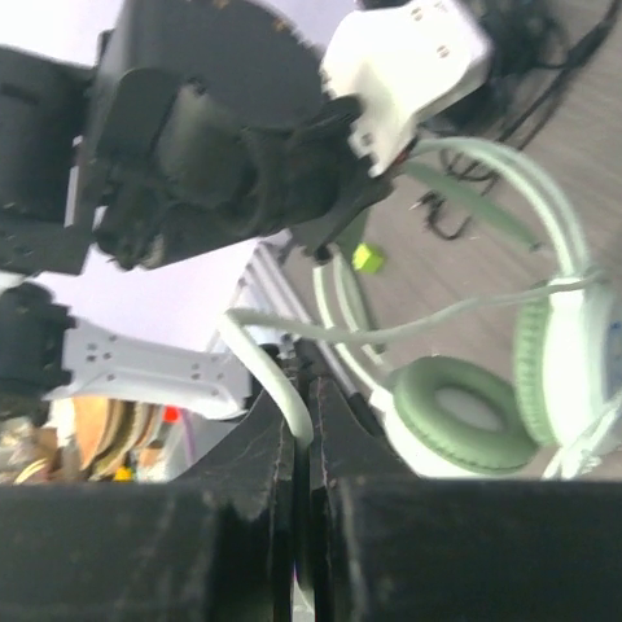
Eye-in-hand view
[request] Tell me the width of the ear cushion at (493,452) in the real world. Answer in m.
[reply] 0.101m.
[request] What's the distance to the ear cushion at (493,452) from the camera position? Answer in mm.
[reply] 344mm.
